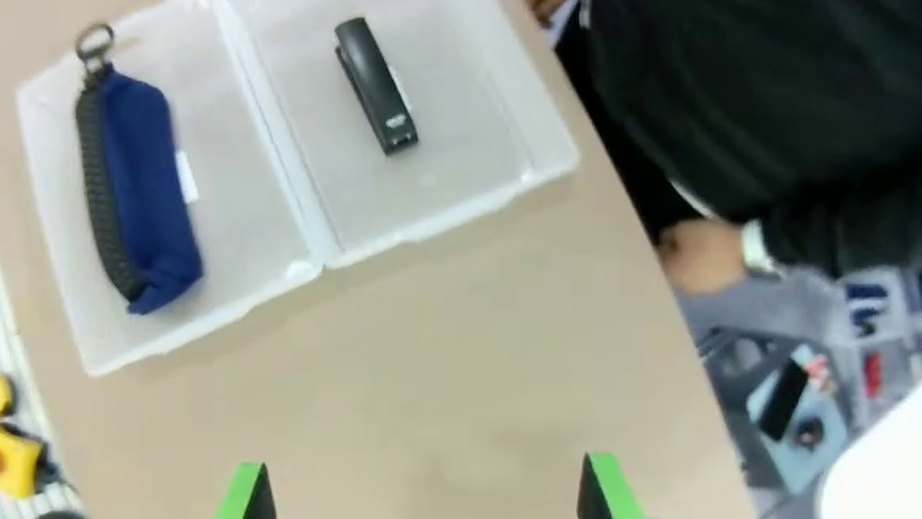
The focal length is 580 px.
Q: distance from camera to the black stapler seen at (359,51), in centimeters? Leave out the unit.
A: 44.5
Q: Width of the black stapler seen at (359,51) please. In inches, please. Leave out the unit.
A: 1.4
